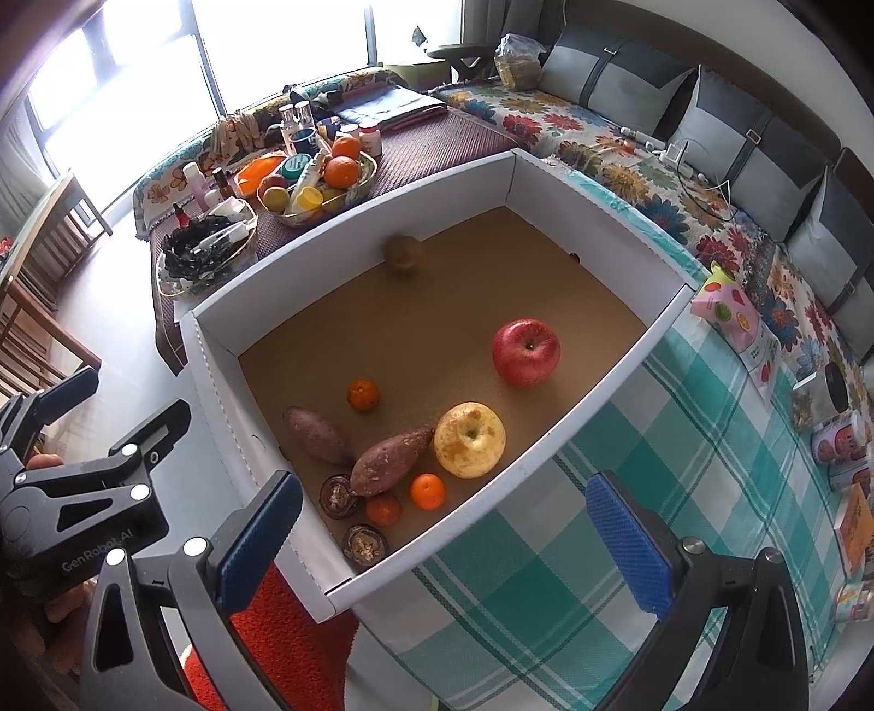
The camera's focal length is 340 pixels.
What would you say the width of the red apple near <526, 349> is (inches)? 2.7 in
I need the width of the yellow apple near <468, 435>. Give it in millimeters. 65 mm
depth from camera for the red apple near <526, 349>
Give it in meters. 0.310 m
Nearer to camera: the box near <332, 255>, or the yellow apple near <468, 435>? the yellow apple
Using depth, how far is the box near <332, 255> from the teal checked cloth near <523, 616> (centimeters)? 43.1 cm
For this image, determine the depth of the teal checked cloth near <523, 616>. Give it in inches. 10.2 in
